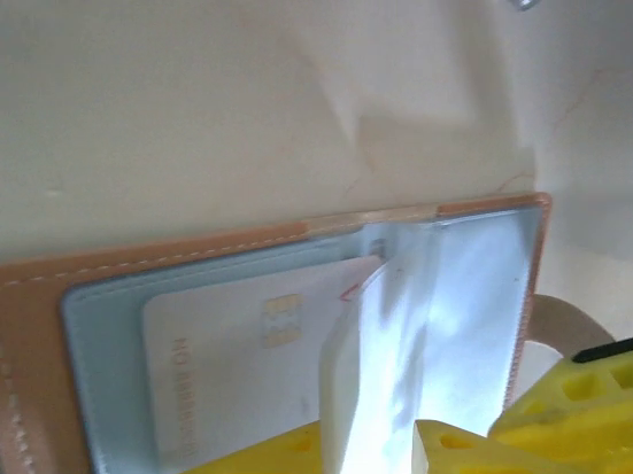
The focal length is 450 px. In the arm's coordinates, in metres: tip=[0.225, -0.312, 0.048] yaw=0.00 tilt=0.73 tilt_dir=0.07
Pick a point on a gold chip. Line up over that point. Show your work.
Gold chip: pixel (280, 321)
Where the gripper would land: (313, 392)
Offset right in the image ≈ -0.006 m
Offset up in the image ≈ 0.021 m
Image right, in the arm's axes = (cos(yaw), sin(yaw)) = (cos(0.00), sin(0.00)) = (1.000, 0.000)
Image up, in the arm's axes = (-sin(yaw), cos(yaw)) = (0.000, 1.000)
Move = offset right × image right + offset up × image up = -0.006 × (1.000, 0.000) + 0.021 × (0.000, 1.000) = (-0.006, 0.021) m
Goal = tip + move = (0.225, -0.312) + (-0.006, 0.021) = (0.219, -0.291) m
Length of the move = √((-0.006)² + 0.021²) = 0.022 m
Lined up to begin with (within 0.02 m)? 0.022 ≥ 0.02, so no
